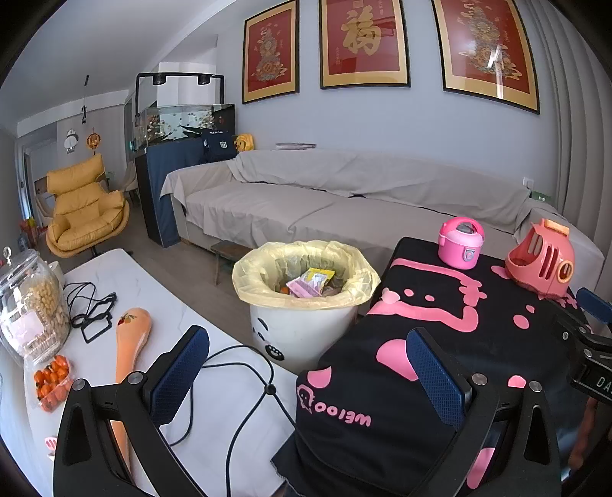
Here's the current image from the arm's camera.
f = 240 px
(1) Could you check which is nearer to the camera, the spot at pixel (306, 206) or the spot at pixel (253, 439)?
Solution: It looks like the spot at pixel (253, 439) is nearer.
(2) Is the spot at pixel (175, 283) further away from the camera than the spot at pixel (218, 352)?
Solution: yep
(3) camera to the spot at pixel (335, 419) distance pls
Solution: Approximately 0.23 m.
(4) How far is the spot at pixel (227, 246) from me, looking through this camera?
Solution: Depth: 1.28 m.
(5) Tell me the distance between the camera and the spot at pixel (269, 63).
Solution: Maybe 1.57 m.
